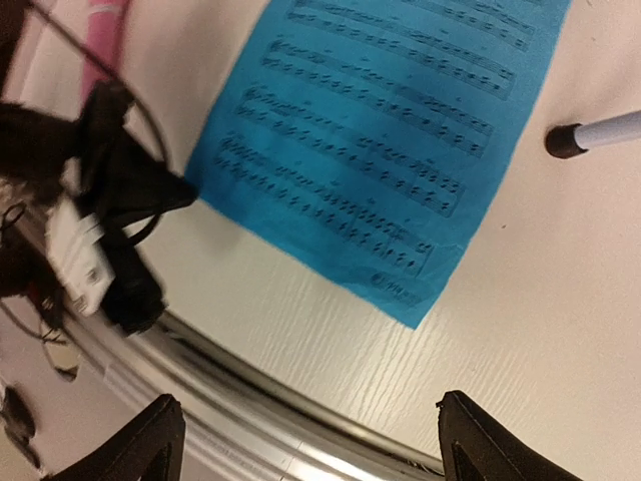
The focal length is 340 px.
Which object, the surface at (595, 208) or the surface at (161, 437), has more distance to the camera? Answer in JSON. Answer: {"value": "surface at (595, 208)"}
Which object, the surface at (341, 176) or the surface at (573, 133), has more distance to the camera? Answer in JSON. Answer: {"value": "surface at (341, 176)"}
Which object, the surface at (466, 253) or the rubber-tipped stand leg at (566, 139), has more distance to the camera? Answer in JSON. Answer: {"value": "surface at (466, 253)"}
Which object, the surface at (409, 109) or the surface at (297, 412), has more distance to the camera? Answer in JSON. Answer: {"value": "surface at (297, 412)"}
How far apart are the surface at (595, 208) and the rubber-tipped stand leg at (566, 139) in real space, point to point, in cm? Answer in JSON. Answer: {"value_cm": 5.2}
